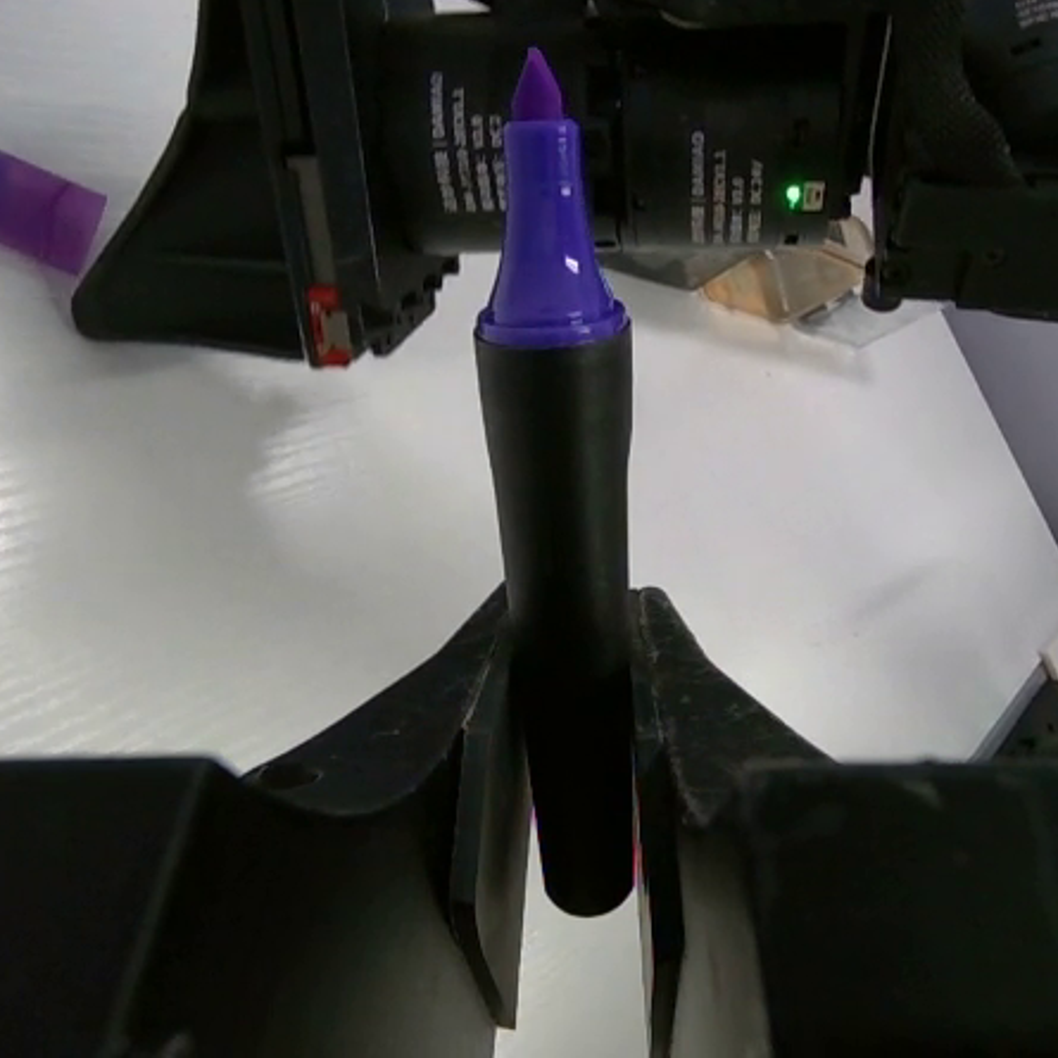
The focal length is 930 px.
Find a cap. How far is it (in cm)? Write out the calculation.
Position in the image: (32, 208)
Endpoints: (17, 250), (51, 171)
Span in pixels = √((51 - 17)² + (250 - 171)²) = 86 px
Physical span ≈ 2.4 cm
Distance = focal length × physical span / span in pixels = 930 × 2.4 / 86 = 26.0 cm
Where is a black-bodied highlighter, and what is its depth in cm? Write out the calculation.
Position in the image: (559, 536)
Endpoints: (553, 72), (553, 899)
Span in pixels = 899 - 72 = 827 px
Physical span ≈ 9.5 cm
Distance = focal length × physical span / span in pixels = 930 × 9.5 / 827 = 10.7 cm
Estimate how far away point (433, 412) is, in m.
0.335
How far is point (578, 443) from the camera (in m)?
0.093
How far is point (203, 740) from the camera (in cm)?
24.1
